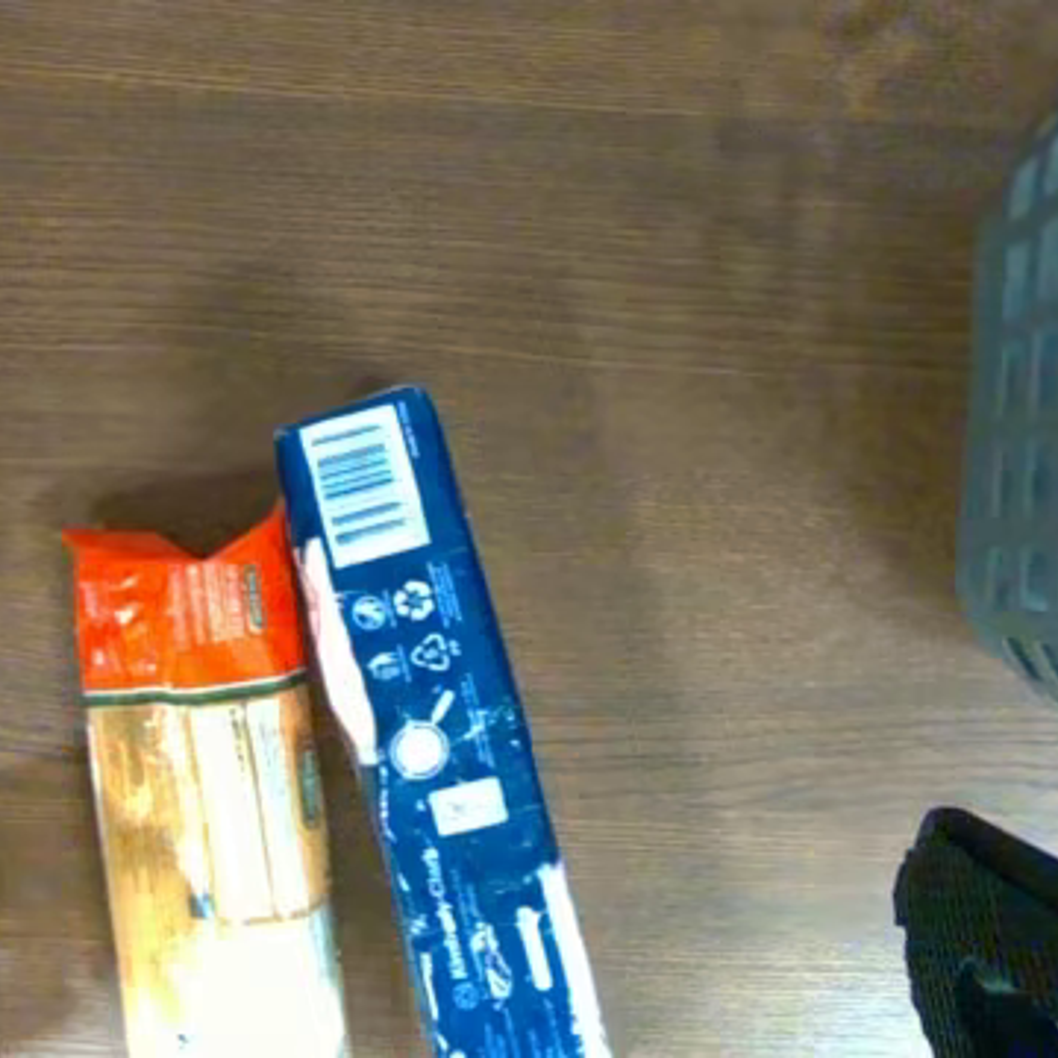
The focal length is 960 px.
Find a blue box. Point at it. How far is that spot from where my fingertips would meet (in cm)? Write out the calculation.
Where the fingertips would meet: pixel (430, 869), depth ≈ 9.5 cm
Blue box: pixel (409, 645), depth ≈ 29.7 cm
Forward = object depth - fingertip depth = 29.7 - 9.5 = 20.2 cm
Right of the fingertips ≈ -0.8 cm
Down from the fingertips ≈ 0.2 cm
Straight-line distance = √(forward² + right² + down²) = √(20.2² + (-0.8)² + 0.2²) = 20.2 cm
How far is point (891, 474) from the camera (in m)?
0.378
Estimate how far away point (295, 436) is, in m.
0.302
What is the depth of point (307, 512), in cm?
30.1
